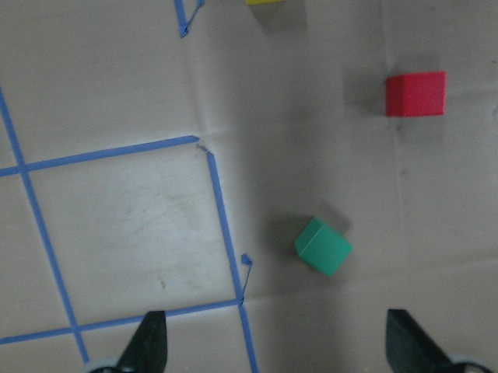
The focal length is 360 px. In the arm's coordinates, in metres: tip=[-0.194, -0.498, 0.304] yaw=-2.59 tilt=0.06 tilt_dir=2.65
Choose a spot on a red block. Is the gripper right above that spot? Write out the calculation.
Red block: pixel (414, 95)
Where the gripper would land: (255, 192)
Offset right in the picture ≈ 0.180 m
Offset up in the picture ≈ 0.117 m
Picture right, in the arm's axes = (cos(yaw), sin(yaw)) = (cos(-2.59), sin(-2.59)) = (-0.852, -0.524)
Picture up, in the arm's axes = (-sin(yaw), cos(yaw)) = (0.524, -0.852)
Move = offset right × picture right + offset up × picture up = 0.180 × (-0.852, -0.524) + 0.117 × (0.524, -0.852) = (-0.092, -0.194) m
Goal = tip + move = (-0.194, -0.498) + (-0.092, -0.194) = (-0.286, -0.692) m
Length of the move = √((-0.092)² + (-0.194)²) = 0.215 m
Lined up (within 0.02 m)? 0.215 ≥ 0.02, so no
